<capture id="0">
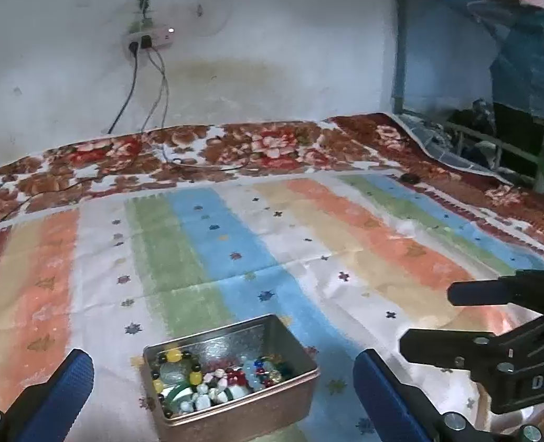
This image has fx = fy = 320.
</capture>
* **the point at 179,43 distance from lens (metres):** 1.067
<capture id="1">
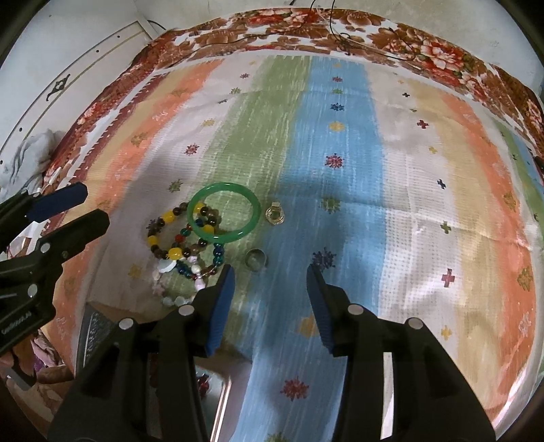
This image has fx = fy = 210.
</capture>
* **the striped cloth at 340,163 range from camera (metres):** 0.228
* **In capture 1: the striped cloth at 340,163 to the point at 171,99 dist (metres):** 0.379
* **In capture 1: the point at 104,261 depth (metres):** 0.203
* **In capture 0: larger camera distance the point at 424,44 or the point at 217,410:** point at 424,44
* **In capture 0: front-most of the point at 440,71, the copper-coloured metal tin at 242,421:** copper-coloured metal tin at 242,421
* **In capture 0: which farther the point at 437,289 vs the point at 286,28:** point at 286,28
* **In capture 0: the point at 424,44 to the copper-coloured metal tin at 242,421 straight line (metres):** 1.898
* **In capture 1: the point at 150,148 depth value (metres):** 0.287
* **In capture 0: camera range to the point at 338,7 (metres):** 1.249
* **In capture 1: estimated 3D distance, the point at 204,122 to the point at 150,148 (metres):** 0.099
